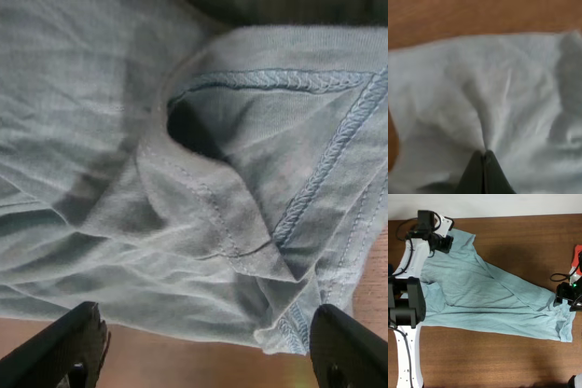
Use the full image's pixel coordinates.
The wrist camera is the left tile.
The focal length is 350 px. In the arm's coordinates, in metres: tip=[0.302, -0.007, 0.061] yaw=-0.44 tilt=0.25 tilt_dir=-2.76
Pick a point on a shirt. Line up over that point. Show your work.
Shirt: pixel (296, 322)
Going straight down, the gripper lands at: (234, 184)
Offset right in the image ≈ 0.034 m
Offset up in the image ≈ -0.061 m
Image right, in the arm's axes = (cos(yaw), sin(yaw)) = (cos(-0.44), sin(-0.44)) = (0.905, -0.426)
Image up, in the arm's axes = (-sin(yaw), cos(yaw)) = (0.426, 0.905)
Move = offset right × image right + offset up × image up = 0.034 × (0.905, -0.426) + (-0.061) × (0.426, 0.905) = (0.005, -0.070) m
New position = tip + move = (0.302, -0.007) + (0.005, -0.070) = (0.307, -0.077) m
Length of the move = √(0.005² + (-0.070)²) = 0.070 m
Lined up to begin with (within 0.02 m)? 0.070 ≥ 0.02, so no
